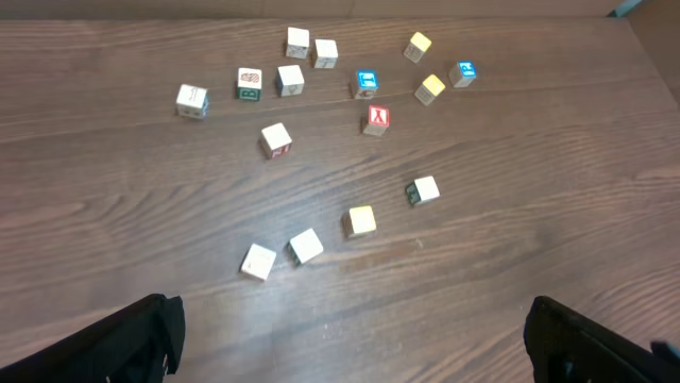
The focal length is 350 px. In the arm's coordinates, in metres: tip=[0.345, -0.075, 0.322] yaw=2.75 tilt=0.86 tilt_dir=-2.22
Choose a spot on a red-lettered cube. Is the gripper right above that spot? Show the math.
Red-lettered cube: at (376, 126)
Spot straight below the gripper: (257, 321)
Offset right in the image ≈ 0.140 m
Offset up in the image ≈ 0.262 m
Image right, in the arm's axes = (cos(yaw), sin(yaw)) = (cos(2.75), sin(2.75)) = (-0.924, 0.382)
Image up, in the arm's axes = (-sin(yaw), cos(yaw)) = (-0.382, -0.924)
Move = offset right · image right + offset up · image up = 0.140 · (-0.924, 0.382) + 0.262 · (-0.382, -0.924) = (-0.229, -0.189) m
Goal = tip + move = (0.345, -0.075) + (-0.229, -0.189) = (0.116, -0.264) m
Length of the move = √((-0.229)² + (-0.189)²) = 0.297 m
Lined up (within 0.02 m)? 0.297 ≥ 0.02, so no
